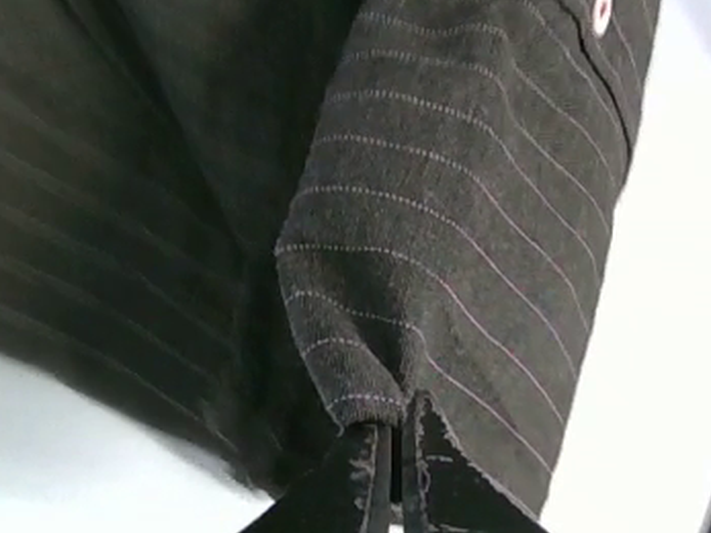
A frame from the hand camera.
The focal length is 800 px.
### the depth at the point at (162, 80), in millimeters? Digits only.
216

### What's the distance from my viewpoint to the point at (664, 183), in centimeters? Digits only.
38.6

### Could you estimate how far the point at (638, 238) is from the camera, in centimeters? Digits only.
37.2

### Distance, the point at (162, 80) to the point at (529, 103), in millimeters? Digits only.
96

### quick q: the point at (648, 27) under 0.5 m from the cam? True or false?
true

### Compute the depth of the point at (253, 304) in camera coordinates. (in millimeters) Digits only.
226

